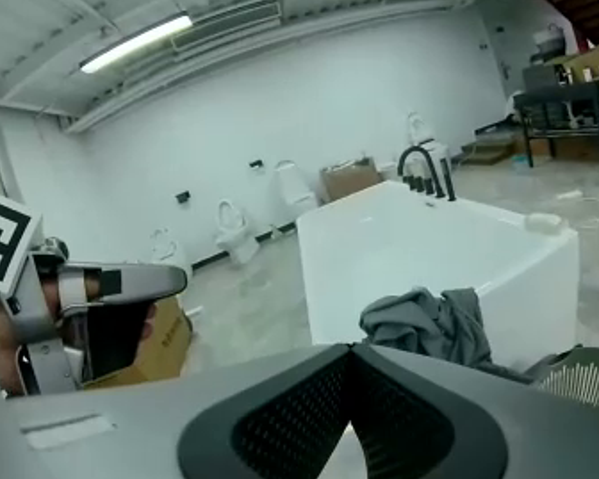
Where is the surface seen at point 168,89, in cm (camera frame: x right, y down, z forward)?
(-186.5, -198.3, 331.0)

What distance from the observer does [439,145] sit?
325.5 cm

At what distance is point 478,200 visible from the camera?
212.5 centimetres

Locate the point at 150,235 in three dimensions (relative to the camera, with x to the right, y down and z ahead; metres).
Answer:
(-2.174, -0.028, 3.831)

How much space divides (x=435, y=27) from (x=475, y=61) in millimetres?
863

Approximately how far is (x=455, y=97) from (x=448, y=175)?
353.4 cm

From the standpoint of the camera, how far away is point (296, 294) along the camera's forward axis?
6.823ft

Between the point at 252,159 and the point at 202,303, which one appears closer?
the point at 202,303

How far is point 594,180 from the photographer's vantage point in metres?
1.357

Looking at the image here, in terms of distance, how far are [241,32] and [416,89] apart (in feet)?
8.288

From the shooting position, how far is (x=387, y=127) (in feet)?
11.490

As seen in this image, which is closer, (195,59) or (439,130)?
(195,59)

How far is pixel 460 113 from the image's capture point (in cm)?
342.7

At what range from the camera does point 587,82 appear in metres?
1.193

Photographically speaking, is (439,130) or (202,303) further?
(439,130)

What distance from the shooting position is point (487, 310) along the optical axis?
50.0 cm

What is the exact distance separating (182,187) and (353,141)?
247.9 centimetres

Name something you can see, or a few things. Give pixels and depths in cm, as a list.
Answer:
- cloth (428, 321): 43.4 cm
